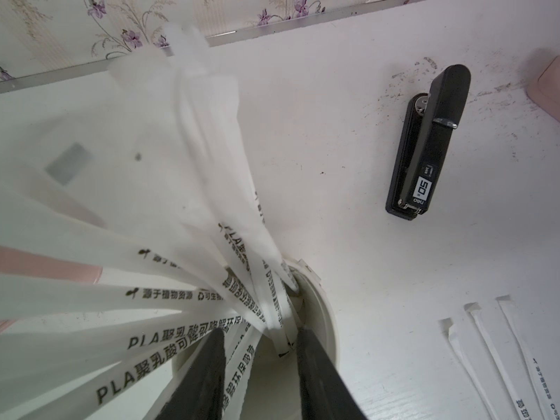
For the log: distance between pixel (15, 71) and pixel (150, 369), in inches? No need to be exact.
The direct distance between pixel (15, 71) and pixel (150, 369) works out to 17 inches.

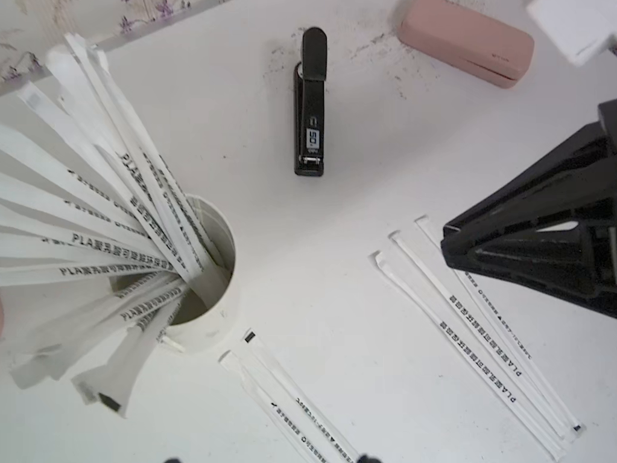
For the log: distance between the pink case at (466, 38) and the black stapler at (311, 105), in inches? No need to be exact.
The direct distance between the pink case at (466, 38) and the black stapler at (311, 105) works out to 9 inches.

